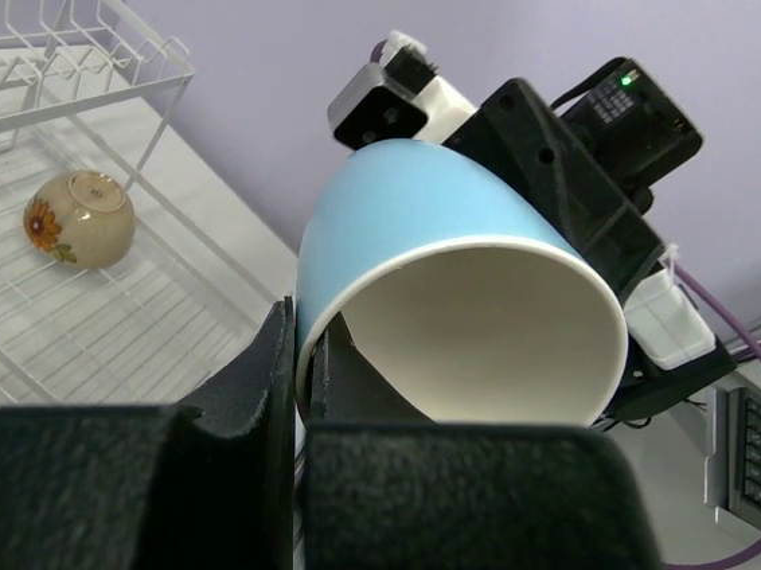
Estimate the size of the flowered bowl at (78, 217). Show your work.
Actual size ≈ 10.7 cm
Edges: (60, 261), (104, 173)
Size in the image = √((104 − 60)² + (261 − 173)²) = 98 px
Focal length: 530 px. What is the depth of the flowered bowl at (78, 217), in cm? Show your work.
Depth = focal length × actual size ÷ size in the image = 530 × 10.7 ÷ 98 = 57.9 cm
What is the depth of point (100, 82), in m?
0.851
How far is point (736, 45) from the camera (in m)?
0.593
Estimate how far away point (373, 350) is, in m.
0.181
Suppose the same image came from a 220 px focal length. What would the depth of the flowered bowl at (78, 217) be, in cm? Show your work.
Depth = focal length × actual size ÷ size in the image = 220 × 10.7 ÷ 98 = 24.0 cm
